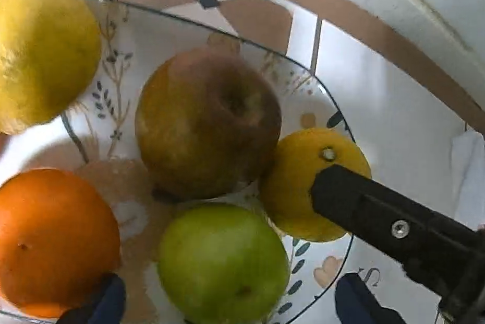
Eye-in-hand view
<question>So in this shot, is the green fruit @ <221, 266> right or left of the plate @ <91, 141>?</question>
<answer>right</answer>
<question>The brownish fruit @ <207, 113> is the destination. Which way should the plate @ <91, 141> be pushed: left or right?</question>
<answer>right</answer>
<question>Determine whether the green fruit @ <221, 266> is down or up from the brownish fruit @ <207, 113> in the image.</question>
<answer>down</answer>
